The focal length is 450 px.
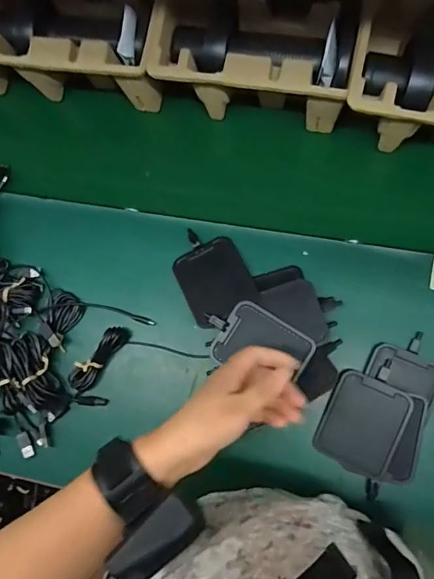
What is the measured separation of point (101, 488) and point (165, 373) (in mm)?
237

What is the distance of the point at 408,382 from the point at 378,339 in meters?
0.056

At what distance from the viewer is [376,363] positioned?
1.665 ft

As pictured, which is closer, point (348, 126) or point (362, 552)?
point (362, 552)

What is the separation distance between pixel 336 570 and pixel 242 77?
455 millimetres

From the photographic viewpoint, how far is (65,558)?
306mm

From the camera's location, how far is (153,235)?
568 millimetres

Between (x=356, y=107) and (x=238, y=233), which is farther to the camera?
(x=238, y=233)

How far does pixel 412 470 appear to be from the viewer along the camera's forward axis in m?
0.486

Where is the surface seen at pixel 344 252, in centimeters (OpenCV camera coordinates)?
(14.9, -4.3, 52.9)

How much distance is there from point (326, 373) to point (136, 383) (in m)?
0.231

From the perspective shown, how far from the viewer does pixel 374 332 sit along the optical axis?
1.710ft

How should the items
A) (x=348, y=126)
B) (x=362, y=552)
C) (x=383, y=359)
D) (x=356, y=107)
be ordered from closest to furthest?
1. (x=362, y=552)
2. (x=356, y=107)
3. (x=383, y=359)
4. (x=348, y=126)

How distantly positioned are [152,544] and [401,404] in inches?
11.98

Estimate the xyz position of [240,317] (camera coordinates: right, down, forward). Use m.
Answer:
(0.026, 0.032, 0.510)

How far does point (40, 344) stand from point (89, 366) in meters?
0.068

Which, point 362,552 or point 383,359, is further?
point 383,359

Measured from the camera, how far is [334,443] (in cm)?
49.6

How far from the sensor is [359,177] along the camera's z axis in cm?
59.9

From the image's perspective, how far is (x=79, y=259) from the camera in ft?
1.938

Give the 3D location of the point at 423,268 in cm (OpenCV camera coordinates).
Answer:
(23.9, -2.4, 52.2)

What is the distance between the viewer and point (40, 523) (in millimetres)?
314

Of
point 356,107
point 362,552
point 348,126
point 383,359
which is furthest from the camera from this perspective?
point 348,126
